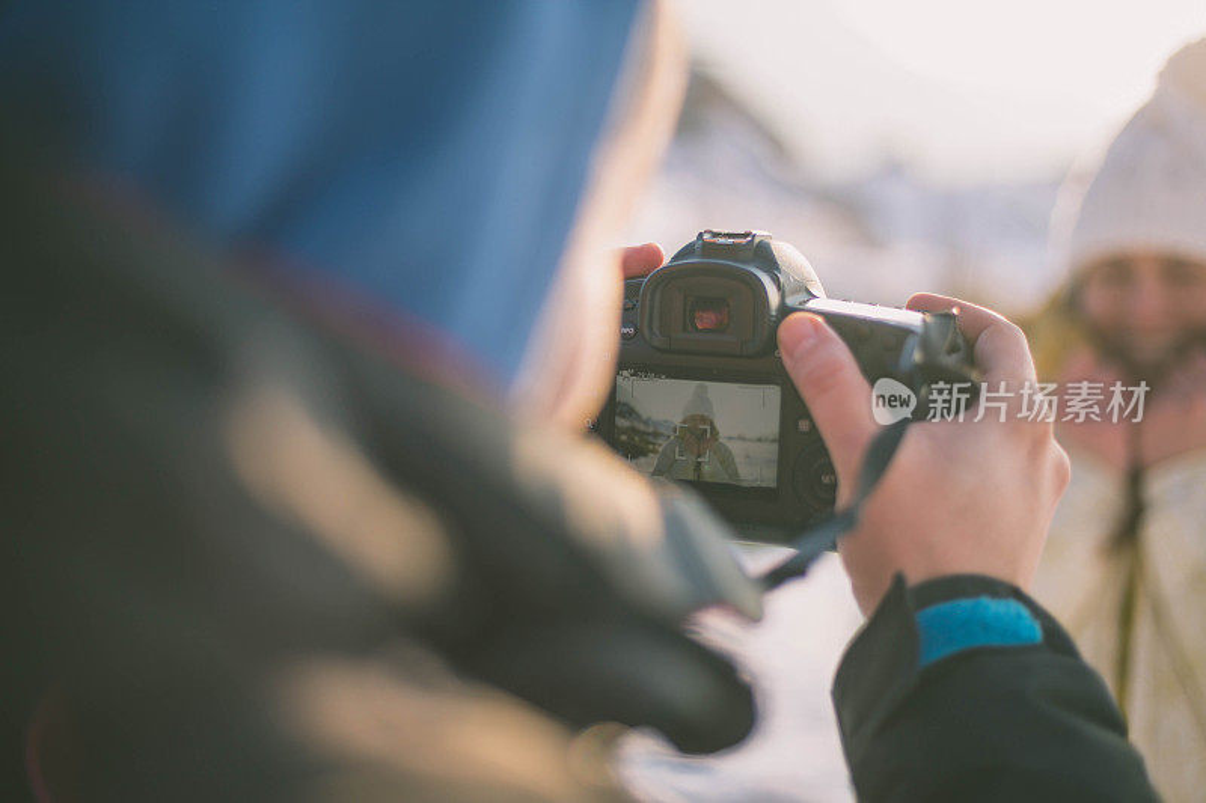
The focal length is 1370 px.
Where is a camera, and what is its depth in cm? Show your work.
Location: (743, 384)
Opposite edges: (611, 396), (970, 351)
Apparent size = √((970 - 611)² + (396 - 351)²) = 362 px
Actual size ≈ 14.0 cm
Depth = focal length × actual size / apparent size = 1370 × 14.0 / 362 = 53.0 cm
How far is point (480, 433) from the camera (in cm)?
22.5
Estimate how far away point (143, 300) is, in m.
0.21
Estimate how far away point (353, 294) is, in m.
0.23
